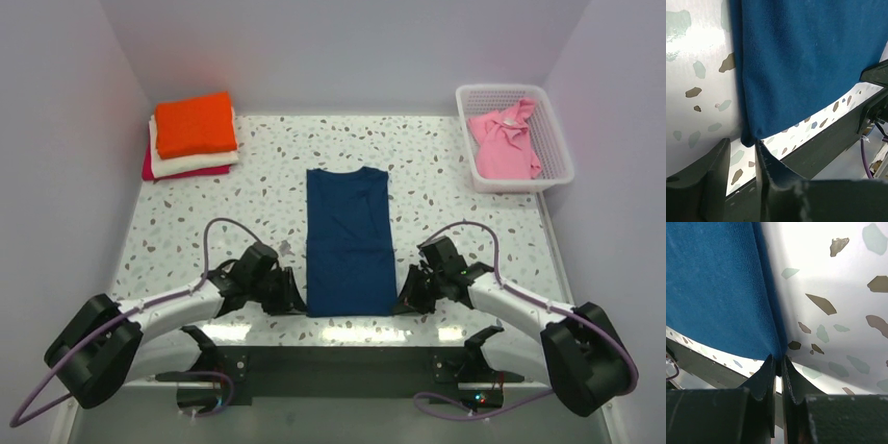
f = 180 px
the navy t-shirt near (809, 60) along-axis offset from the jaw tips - 0.061 m
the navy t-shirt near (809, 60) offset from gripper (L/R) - right 0.060 m
